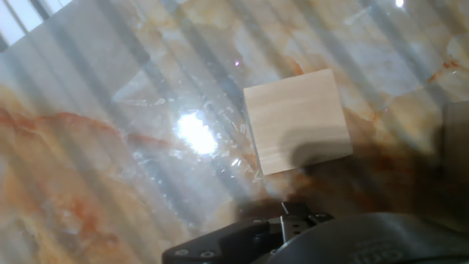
Question: Measured side to side, is the block at (297,119) larger than 12 cm?
Answer: no

